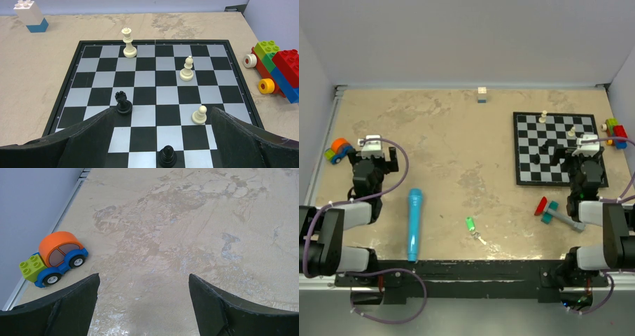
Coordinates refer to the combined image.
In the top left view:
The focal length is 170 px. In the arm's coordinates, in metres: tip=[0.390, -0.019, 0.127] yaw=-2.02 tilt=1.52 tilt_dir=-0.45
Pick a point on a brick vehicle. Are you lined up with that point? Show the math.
Brick vehicle: at (284, 70)
Spot straight below the gripper: (162, 151)
Error right in the image ≈ 0.198 m
Error up in the image ≈ 0.120 m
Image right, in the arm's axes = (cos(yaw), sin(yaw)) = (cos(-2.02), sin(-2.02)) = (-0.434, -0.901)
Image up, in the arm's axes = (-sin(yaw), cos(yaw)) = (0.901, -0.434)
Move = error right * image right + error up * image up = 0.198 * (-0.434, -0.901) + 0.120 * (0.901, -0.434) = (0.022, -0.230) m
Target = tip + move = (0.390, -0.019) + (0.022, -0.230) = (0.412, -0.249) m
Distance to move = sqrt(0.022^2 + (-0.230)^2) = 0.231 m
Lined up (within 0.02 m)? 0.231 >= 0.02, so no
